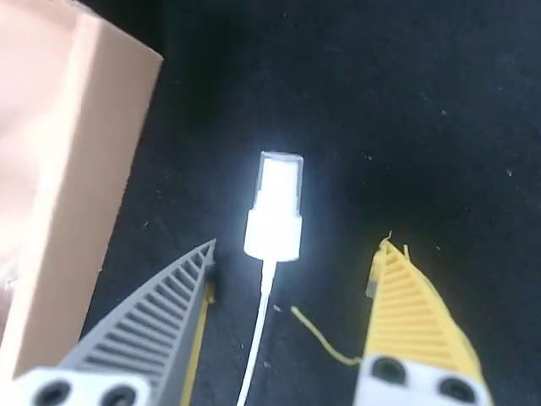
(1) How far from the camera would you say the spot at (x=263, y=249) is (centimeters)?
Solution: 15.7
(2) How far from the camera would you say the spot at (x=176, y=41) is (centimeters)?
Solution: 17.7
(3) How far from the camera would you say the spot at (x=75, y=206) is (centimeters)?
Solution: 14.5
